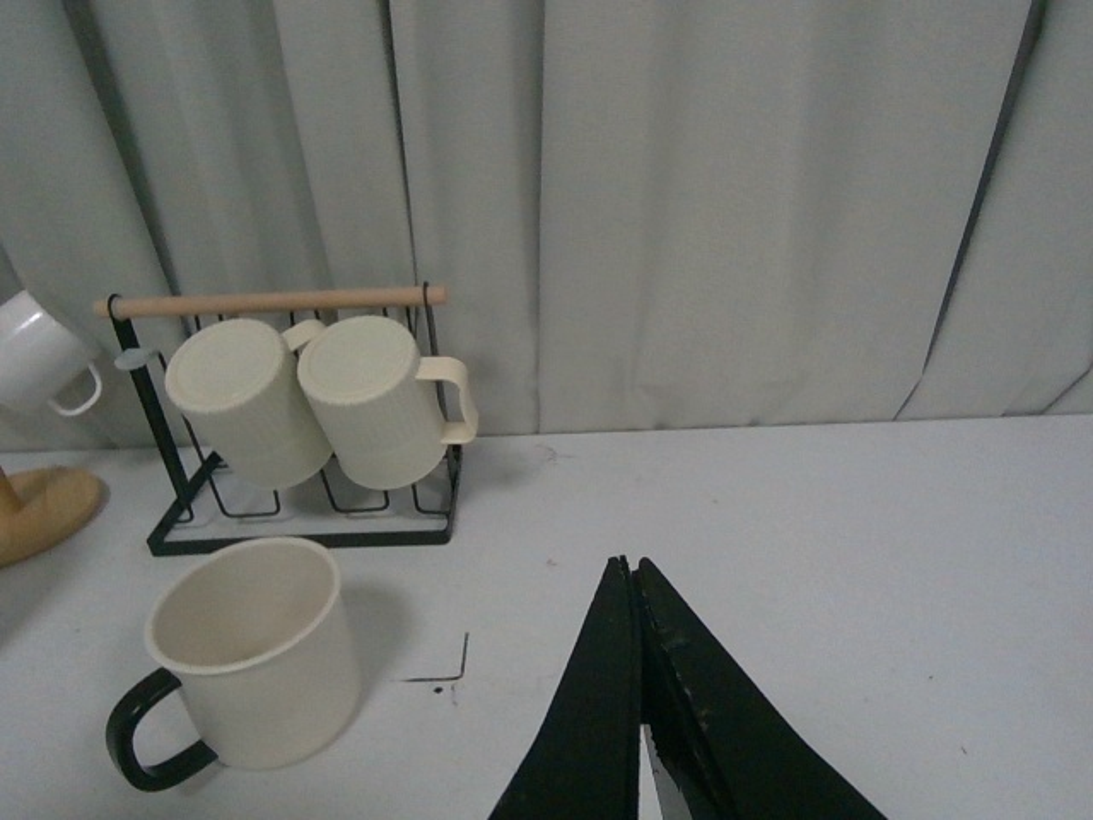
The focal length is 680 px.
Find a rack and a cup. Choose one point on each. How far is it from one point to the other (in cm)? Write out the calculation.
Rack: pixel (362, 521), depth ~ 53.1 cm
Cup: pixel (248, 632), depth ~ 39.9 cm
Offset across the image ~ 5.6 cm
Depth offset = 53.1 - 39.9 = 13.2 cm
Distance = sqrt(offset across the image**2 + depth offset**2) = sqrt(5.6**2 + 13.2**2) = 14.3 cm
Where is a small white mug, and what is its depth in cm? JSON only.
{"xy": [43, 354], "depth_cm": 48.2}
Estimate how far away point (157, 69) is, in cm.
45.2
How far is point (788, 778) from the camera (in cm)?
6.0
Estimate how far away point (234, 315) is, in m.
0.49
